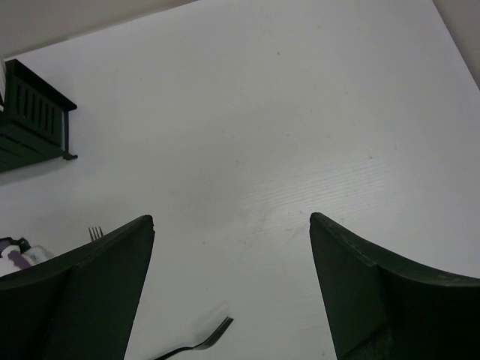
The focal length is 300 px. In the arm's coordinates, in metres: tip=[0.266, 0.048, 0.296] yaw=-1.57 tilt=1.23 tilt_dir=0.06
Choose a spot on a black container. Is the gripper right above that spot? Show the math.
Black container: at (34, 118)
Going straight down, the gripper lands at: (274, 263)
Offset right in the picture ≈ -0.341 m
Offset up in the picture ≈ 0.209 m
Picture right, in the arm's axes = (cos(yaw), sin(yaw)) = (cos(-1.57), sin(-1.57)) = (0.001, -1.000)
Picture up, in the arm's axes = (-sin(yaw), cos(yaw)) = (1.000, 0.001)
Move = offset right × picture right + offset up × picture up = -0.341 × (0.001, -1.000) + 0.209 × (1.000, 0.001) = (0.209, 0.341) m
Goal = tip + move = (0.266, 0.048) + (0.209, 0.341) = (0.475, 0.389) m
Length of the move = √(0.209² + 0.341²) = 0.400 m
Lined up (within 0.02 m)? 0.400 ≥ 0.02, so no
